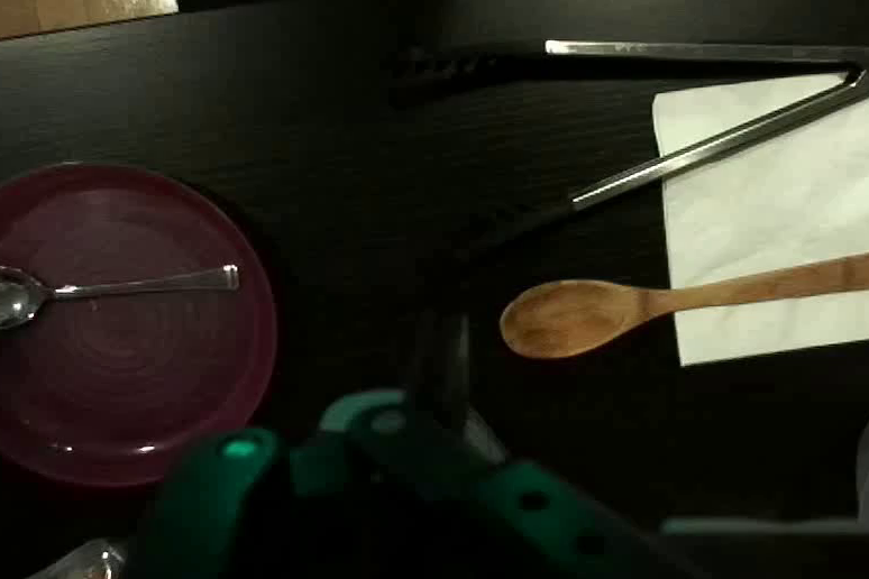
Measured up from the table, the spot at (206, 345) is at 0 mm.
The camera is 482 mm above the table.
